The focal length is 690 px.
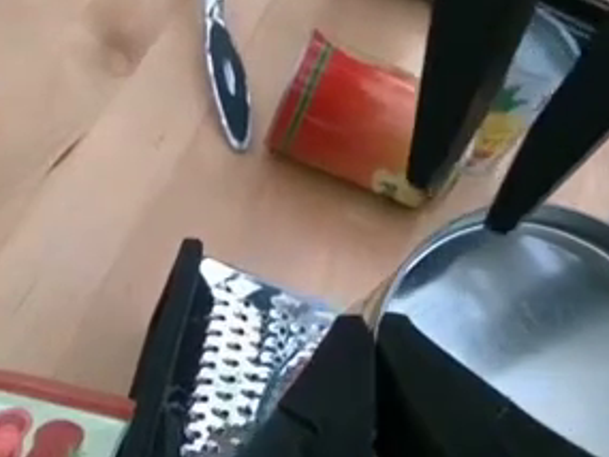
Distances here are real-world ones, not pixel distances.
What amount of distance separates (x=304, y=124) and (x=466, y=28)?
269 millimetres

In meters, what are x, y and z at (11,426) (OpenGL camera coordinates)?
(-0.090, -0.061, -0.212)

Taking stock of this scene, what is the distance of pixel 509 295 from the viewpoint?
130mm

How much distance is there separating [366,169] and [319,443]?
310mm

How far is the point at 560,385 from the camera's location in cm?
12.6

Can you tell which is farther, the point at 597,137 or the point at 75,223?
the point at 75,223

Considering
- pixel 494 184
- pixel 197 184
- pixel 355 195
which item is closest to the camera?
pixel 197 184

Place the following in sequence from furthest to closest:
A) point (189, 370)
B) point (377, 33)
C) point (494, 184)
1. point (377, 33)
2. point (494, 184)
3. point (189, 370)

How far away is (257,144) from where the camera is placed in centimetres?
39.7

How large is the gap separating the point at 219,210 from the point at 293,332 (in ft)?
0.410

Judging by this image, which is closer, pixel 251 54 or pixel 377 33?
pixel 251 54

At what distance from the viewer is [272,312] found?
0.254 m

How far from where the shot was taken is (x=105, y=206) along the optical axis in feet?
1.129

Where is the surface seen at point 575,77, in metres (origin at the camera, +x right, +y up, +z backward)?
(0.037, 0.021, -0.094)

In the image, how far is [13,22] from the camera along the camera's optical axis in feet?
1.293

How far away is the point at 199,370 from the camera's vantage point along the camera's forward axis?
0.230 meters

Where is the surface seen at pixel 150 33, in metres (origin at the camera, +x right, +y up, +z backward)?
(-0.093, 0.118, -0.422)

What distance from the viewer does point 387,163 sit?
36.2cm

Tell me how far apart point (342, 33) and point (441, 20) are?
0.392 metres

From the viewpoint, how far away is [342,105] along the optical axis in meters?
0.357

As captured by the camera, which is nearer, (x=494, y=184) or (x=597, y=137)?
(x=597, y=137)

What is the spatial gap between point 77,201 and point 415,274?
25.2cm

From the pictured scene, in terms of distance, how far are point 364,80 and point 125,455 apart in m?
0.226
